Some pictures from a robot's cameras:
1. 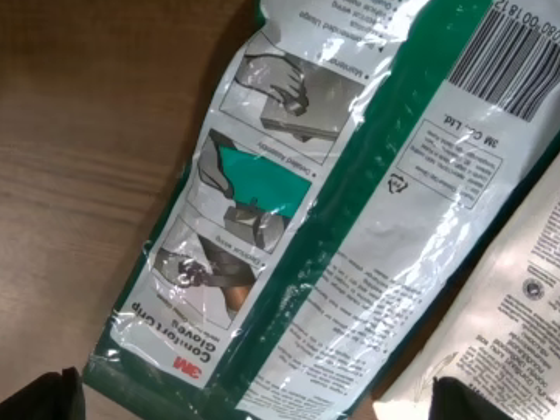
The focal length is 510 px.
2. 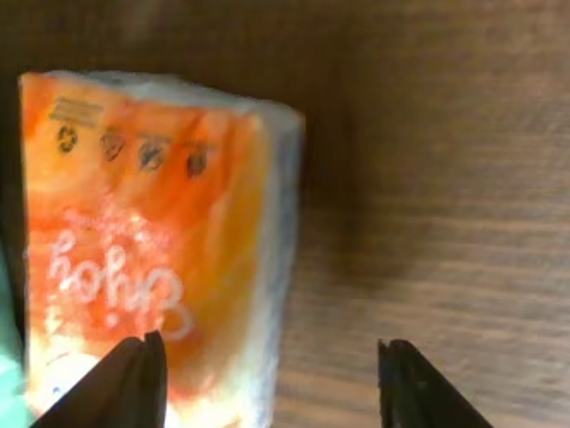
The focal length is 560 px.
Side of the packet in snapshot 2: left.
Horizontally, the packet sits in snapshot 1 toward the right.
